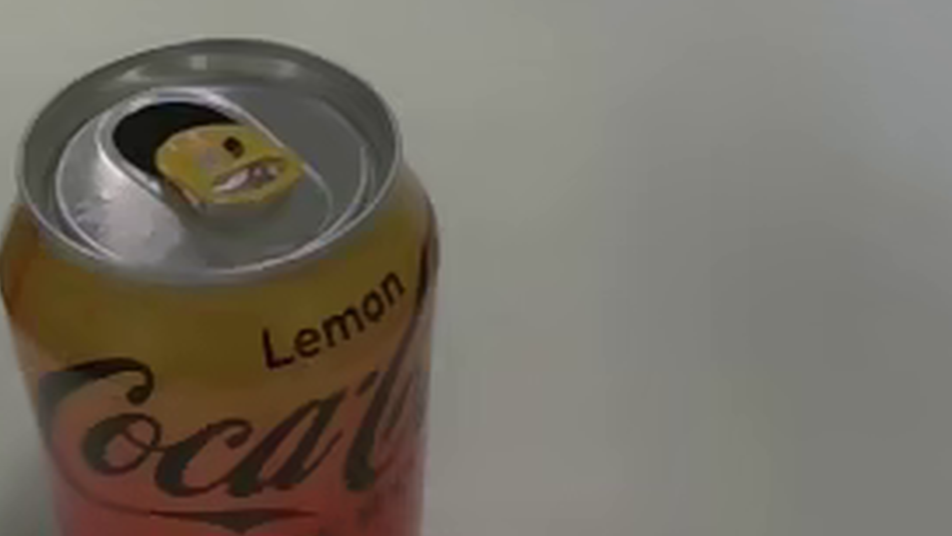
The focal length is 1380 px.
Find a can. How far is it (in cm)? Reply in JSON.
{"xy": [222, 320], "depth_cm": 17.9}
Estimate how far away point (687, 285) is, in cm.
35.0
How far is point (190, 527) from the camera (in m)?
0.204
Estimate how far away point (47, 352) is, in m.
0.189
